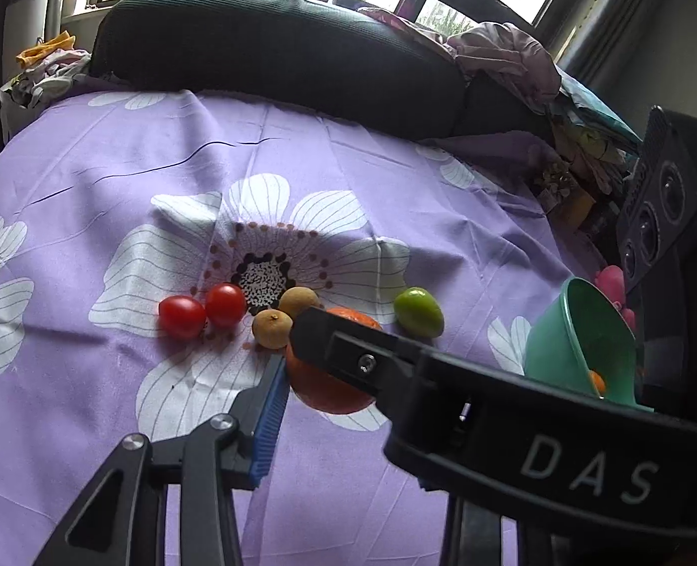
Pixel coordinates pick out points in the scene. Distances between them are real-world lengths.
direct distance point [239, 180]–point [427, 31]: 60.4 cm
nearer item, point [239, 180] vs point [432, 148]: point [239, 180]
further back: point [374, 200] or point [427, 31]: point [427, 31]
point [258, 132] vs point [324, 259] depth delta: 11.8 cm
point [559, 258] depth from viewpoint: 43.7 cm
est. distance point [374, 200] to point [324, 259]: 13.1 cm
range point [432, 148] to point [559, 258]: 30.5 cm
